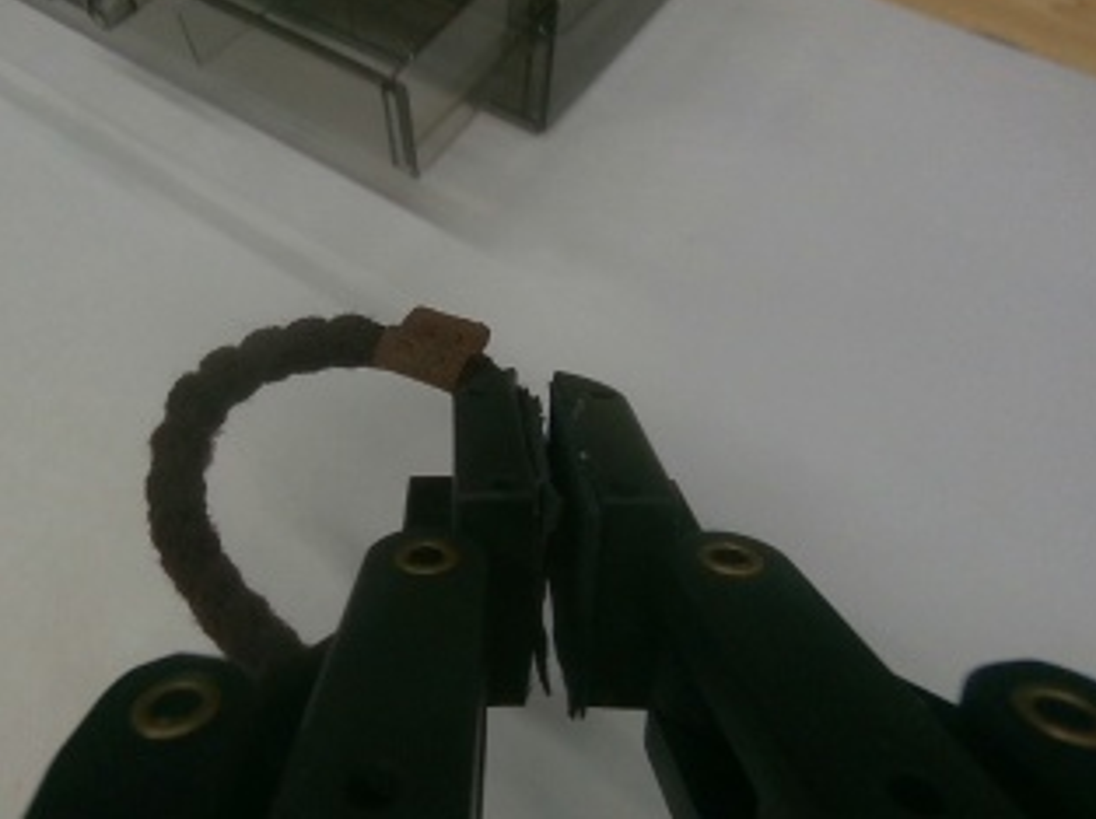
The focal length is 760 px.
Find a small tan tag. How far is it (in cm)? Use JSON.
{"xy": [428, 344], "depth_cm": 9.9}
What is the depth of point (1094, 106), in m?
0.258
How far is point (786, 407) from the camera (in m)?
0.204
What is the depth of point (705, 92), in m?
0.263
